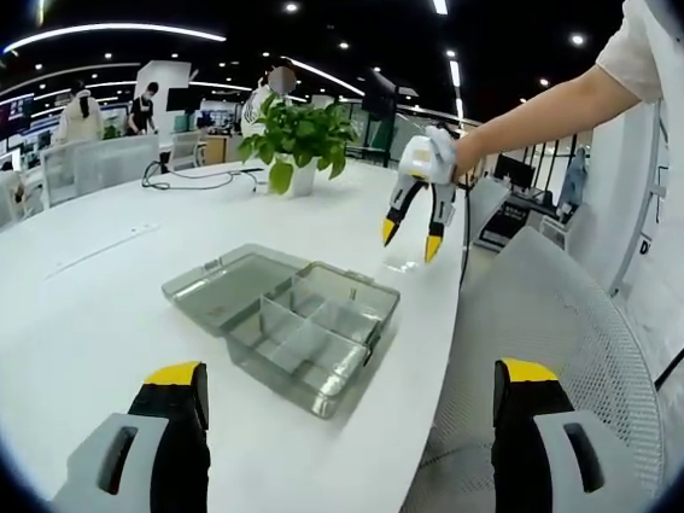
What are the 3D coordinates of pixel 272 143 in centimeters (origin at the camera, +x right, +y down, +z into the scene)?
(-19.5, -31.2, 63.5)

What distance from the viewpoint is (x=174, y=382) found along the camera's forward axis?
0.072 m

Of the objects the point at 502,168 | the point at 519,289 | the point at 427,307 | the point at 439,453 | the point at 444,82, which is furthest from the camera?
the point at 444,82

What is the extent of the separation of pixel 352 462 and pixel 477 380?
150 mm

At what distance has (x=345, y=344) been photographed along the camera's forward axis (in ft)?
0.650

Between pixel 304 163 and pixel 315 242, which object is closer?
pixel 315 242

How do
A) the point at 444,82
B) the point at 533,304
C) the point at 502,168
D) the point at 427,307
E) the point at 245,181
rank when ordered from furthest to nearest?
1. the point at 444,82
2. the point at 502,168
3. the point at 245,181
4. the point at 427,307
5. the point at 533,304

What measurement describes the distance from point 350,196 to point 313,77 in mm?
5379

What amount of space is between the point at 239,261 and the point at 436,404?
0.298 m

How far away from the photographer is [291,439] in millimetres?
156

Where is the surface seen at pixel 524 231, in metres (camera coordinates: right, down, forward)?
(0.270, -0.037, 0.307)

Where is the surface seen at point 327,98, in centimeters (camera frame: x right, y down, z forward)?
(-34.7, -356.6, 495.5)

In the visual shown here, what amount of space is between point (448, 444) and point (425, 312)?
19.0cm

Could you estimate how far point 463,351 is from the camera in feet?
0.867

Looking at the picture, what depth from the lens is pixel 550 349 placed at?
163 millimetres

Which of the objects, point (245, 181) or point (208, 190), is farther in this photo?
point (245, 181)

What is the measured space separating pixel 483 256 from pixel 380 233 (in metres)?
2.333

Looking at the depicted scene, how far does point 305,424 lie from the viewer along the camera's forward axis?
0.171 metres

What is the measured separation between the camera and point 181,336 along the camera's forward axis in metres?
0.222

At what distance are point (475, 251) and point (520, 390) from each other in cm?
281.5

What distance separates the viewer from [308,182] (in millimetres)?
744

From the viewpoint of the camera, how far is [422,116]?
489.1 centimetres

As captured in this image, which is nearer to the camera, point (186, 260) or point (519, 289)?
point (519, 289)
